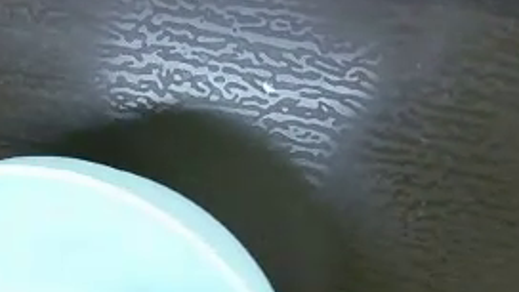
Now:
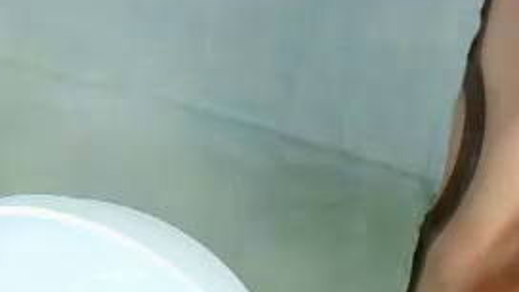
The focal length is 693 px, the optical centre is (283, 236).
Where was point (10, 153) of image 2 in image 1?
out of view
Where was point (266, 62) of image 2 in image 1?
out of view
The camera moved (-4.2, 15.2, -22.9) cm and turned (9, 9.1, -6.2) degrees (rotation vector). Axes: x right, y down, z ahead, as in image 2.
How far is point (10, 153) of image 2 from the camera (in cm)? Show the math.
Same point in image 1: out of view, so can't triangulate
Depth ≈ 42.6 cm
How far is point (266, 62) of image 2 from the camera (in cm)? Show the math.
Same point in image 1: out of view, so can't triangulate
Depth ≈ 40.8 cm
